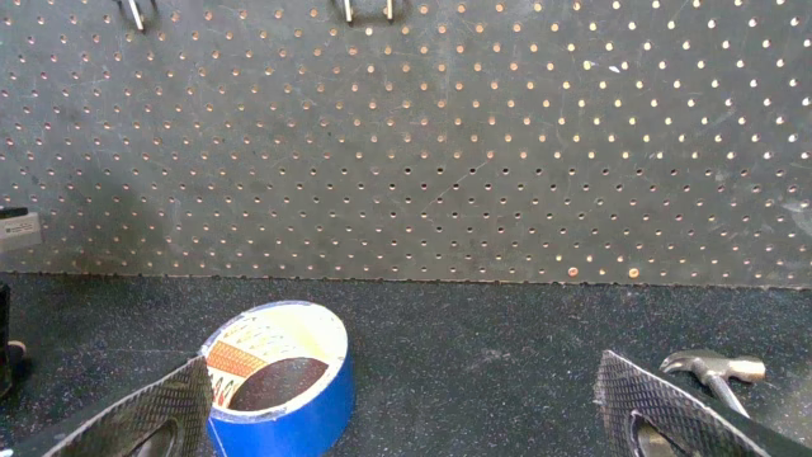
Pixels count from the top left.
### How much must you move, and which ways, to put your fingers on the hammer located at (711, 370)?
19.3 cm right, then 12.7 cm down, then 12.0 cm forward.

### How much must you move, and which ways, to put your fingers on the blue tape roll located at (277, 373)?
9.1 cm left, then 15.1 cm down, then 13.4 cm forward.

